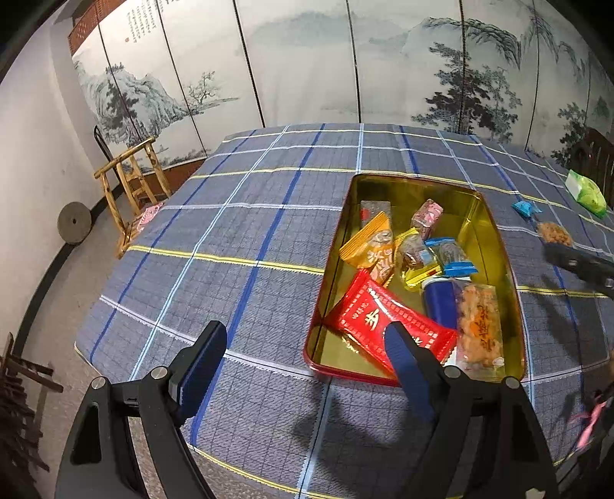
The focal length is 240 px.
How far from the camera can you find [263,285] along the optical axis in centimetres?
25.2

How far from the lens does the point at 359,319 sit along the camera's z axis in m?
0.191

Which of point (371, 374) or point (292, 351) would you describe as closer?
point (371, 374)

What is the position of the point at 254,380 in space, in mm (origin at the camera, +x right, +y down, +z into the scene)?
(-45, 105, 186)

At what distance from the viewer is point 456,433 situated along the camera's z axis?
0.042 metres

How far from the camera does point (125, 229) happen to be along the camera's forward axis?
3.251ft

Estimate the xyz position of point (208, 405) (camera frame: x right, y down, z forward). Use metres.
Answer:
(-0.088, 0.132, 0.172)

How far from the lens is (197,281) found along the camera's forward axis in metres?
0.269

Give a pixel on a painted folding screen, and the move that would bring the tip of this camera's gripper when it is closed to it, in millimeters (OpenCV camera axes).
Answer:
(307, 69), offset (7, -906, 684)

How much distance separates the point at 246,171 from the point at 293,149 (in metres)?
0.118

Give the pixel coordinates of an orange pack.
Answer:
(368,246)

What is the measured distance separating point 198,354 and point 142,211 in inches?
52.43

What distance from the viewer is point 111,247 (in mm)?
1564

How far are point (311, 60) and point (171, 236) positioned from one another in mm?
992

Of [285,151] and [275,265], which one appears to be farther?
[285,151]

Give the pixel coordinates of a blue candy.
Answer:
[525,209]

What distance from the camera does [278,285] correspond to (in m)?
0.249

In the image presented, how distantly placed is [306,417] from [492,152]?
2.132ft

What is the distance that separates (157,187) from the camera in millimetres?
1601

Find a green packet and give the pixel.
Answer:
[586,193]

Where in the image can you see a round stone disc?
(73,222)

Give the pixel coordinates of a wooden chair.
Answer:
(131,184)

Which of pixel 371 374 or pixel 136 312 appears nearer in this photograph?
pixel 371 374
